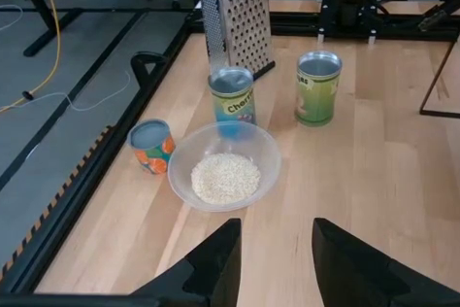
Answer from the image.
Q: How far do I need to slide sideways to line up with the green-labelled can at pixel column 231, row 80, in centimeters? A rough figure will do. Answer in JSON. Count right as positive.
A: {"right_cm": -3}
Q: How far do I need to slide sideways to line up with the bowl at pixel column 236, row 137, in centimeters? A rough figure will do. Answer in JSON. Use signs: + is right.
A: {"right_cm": -3}
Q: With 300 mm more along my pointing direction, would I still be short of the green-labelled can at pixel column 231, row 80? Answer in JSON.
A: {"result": true}
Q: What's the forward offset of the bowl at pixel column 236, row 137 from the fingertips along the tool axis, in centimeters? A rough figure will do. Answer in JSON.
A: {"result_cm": 38}
